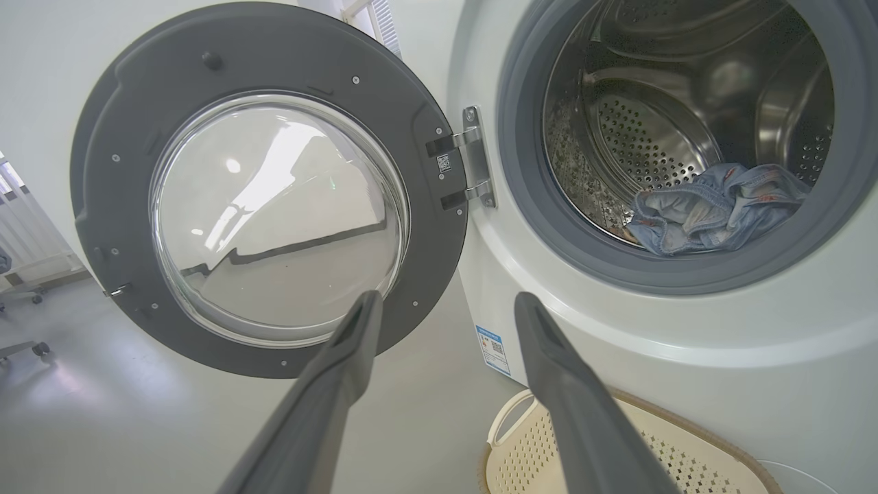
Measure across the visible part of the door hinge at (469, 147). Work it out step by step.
Physical size ~ 11.8 cm
Endpoints: (463, 110), (479, 198)
Size in the image = sqrt((479 - 463)**2 + (198 - 110)**2) = 89 px
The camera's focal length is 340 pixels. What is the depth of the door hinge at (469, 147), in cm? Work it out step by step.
Depth = focal length * physical size / size in the image = 340 * 11.8 / 89 = 45.1 cm
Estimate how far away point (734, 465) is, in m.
0.36
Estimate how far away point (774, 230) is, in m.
0.28
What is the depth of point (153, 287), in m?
0.40
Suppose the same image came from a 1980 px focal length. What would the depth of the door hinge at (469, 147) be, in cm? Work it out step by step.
Depth = focal length * physical size / size in the image = 1980 * 11.8 / 89 = 262.5 cm
